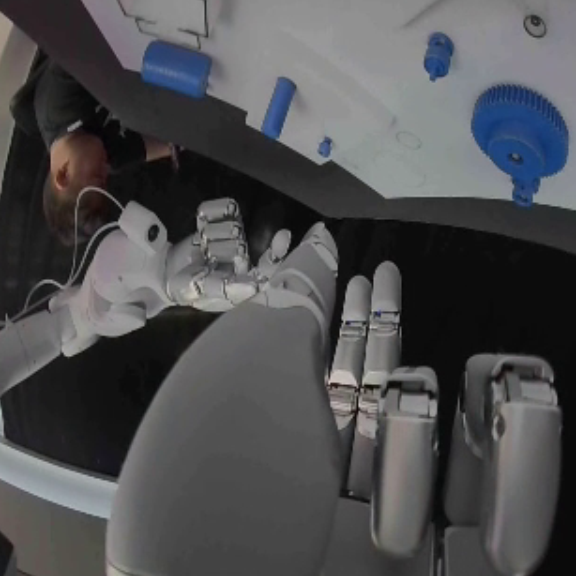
### Looking at this photo, would you say the spot at 338,196 is nearer to the camera than the spot at 500,164? Reply YES or NO.
NO

### Who's farther from the camera here, the spot at 424,132 or the spot at 147,115?
The spot at 147,115 is further.

### please estimate depth for the spot at 348,68
In mm, please.
156mm, roughly.

